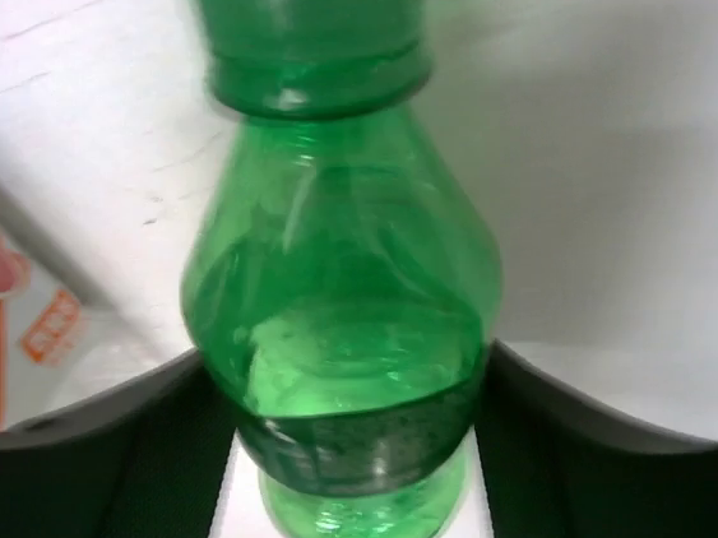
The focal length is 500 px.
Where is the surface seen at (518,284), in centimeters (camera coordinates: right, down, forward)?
(4.3, 0.4, 13.3)

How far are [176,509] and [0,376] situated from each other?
2.97 inches

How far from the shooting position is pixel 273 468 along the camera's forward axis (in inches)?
4.32

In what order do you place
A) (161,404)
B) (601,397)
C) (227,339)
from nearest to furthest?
(161,404), (227,339), (601,397)

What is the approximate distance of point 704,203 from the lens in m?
0.107

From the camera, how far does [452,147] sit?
10.9 centimetres

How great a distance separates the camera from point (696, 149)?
99 mm

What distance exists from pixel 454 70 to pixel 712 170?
5.9 centimetres

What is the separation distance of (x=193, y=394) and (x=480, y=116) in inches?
3.23

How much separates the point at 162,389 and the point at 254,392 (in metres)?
0.019

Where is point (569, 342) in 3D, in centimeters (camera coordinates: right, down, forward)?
(6.3, 2.2, 14.6)

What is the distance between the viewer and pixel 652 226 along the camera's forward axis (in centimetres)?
11.4

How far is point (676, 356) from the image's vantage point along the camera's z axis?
5.61 inches

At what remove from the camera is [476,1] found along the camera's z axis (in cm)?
8.8

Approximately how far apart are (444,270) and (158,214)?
79 millimetres

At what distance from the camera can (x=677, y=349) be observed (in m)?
0.141

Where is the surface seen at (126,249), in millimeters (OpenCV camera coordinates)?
(-69, -6, 150)

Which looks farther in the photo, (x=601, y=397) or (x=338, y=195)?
(x=601, y=397)

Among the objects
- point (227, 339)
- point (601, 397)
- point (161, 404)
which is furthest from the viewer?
point (601, 397)

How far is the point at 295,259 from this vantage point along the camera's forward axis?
0.106m

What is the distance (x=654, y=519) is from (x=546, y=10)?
81mm
